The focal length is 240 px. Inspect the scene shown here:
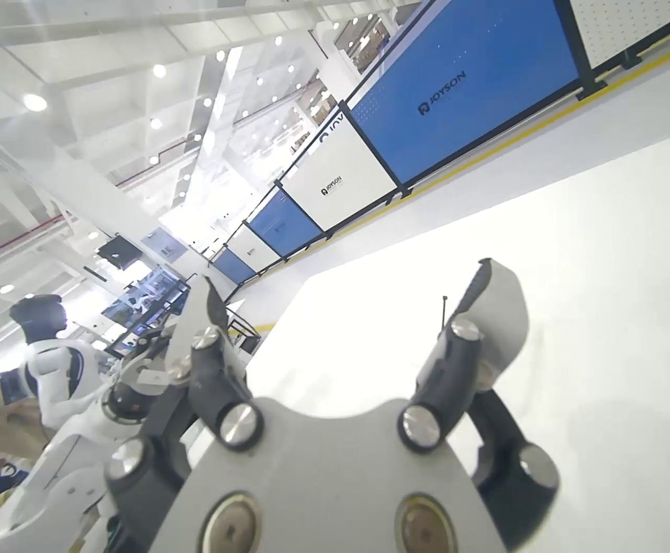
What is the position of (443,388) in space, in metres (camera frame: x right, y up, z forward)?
(0.026, -0.036, 0.065)

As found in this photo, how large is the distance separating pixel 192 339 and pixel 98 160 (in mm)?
5668

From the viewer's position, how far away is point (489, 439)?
2.83 inches

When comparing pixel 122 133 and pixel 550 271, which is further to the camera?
pixel 122 133

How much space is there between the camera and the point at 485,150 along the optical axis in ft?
6.80

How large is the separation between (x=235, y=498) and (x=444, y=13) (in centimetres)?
241.3

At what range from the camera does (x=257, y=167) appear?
5.31m

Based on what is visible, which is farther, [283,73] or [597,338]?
[283,73]

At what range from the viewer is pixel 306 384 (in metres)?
0.44

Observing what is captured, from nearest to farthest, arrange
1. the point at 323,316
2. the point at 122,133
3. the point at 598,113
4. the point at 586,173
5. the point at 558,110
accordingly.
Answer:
the point at 586,173 < the point at 323,316 < the point at 598,113 < the point at 558,110 < the point at 122,133

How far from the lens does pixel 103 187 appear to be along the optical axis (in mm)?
3731

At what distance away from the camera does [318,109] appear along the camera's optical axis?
199.72 inches

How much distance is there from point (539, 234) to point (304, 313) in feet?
1.81

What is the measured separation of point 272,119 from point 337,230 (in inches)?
140.19

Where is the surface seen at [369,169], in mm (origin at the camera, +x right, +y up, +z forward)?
(228, 1013, 2619)

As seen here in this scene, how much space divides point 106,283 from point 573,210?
18.989ft

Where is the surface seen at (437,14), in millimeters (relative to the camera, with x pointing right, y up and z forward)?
(617, 1719, 1632)

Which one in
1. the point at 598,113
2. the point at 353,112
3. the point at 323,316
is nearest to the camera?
the point at 323,316

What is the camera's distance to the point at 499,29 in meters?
1.56

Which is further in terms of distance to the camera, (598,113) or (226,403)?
(598,113)

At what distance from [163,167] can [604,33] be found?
6296mm

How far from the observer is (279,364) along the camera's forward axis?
556mm

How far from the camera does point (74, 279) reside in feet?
12.54
